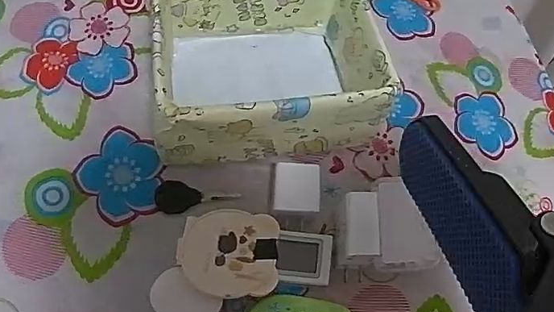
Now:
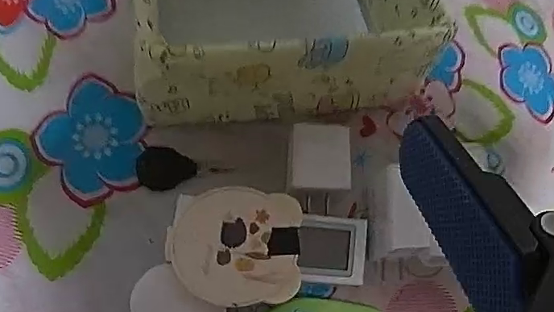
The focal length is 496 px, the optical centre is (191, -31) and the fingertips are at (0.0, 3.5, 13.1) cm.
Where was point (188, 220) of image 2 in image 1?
[194, 234]
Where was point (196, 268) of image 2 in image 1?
[199, 268]
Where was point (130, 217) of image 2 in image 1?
[150, 234]
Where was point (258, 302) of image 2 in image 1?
[246, 295]
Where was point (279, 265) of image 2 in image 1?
[261, 267]
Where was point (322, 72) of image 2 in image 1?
[292, 124]
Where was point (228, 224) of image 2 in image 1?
[223, 236]
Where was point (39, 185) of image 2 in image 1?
[79, 211]
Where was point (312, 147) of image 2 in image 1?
[290, 180]
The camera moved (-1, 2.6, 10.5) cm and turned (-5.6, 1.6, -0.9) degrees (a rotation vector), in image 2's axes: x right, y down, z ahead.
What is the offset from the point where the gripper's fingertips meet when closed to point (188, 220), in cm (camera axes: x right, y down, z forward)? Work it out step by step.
In image 1: (194, 234)
Lens distortion: too large to triangulate
Depth ≈ 26.8 cm
Right of the camera ≈ -0.1 cm
Down from the camera ≈ 14.9 cm
Offset = (right, down, depth) − fingertips = (-0.1, 14.9, 26.8) − (0.0, 3.5, 13.1) = (-0.1, 11.4, 13.7) cm
Is that point where the fingertips would close? no
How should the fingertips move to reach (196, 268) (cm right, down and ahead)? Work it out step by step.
In image 1: (199, 268)
Lens distortion: too large to triangulate
Depth ≈ 24.6 cm
Right of the camera ≈ 0.3 cm
Down from the camera ≈ 17.0 cm
Offset = (right, down, depth) − fingertips = (0.3, 17.0, 24.6) − (0.0, 3.5, 13.1) = (0.3, 13.5, 11.5) cm
Is that point where the fingertips would close? no
